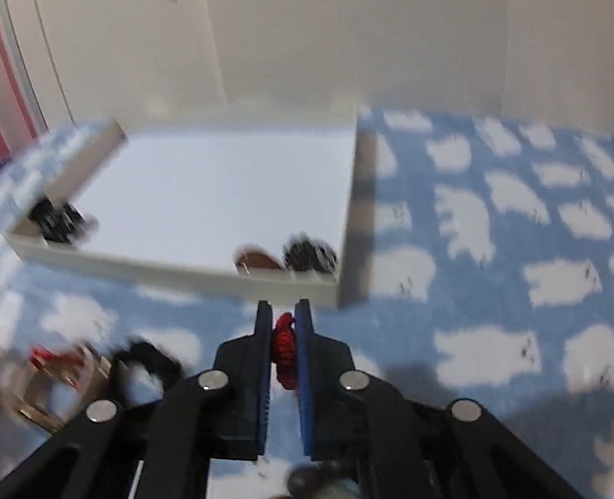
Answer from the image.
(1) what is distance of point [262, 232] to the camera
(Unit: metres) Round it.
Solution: 0.30 metres
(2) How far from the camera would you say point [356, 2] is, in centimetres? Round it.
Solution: 36 centimetres
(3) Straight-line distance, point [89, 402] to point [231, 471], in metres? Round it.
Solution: 0.09 metres
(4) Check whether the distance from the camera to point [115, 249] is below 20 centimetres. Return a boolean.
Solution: false
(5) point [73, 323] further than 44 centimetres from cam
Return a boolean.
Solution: false
